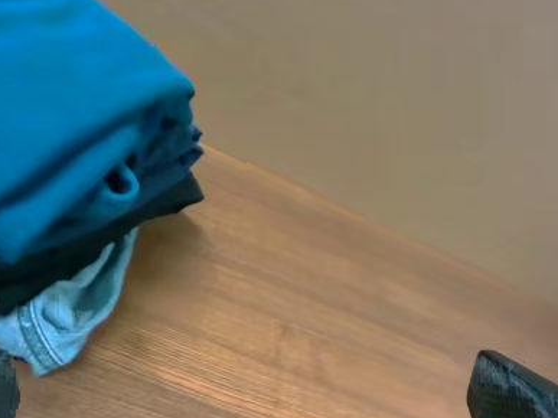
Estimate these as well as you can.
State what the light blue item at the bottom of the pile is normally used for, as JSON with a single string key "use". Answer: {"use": "wearing as clothing"}
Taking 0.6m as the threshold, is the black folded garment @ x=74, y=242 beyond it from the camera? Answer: No
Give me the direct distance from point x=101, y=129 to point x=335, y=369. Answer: 0.26m
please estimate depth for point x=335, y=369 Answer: 0.37m
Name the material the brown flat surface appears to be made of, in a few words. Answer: Wood or wood-look laminate
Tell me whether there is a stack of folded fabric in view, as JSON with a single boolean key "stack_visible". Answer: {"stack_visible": true}
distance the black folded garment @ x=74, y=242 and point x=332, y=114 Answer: 0.39m
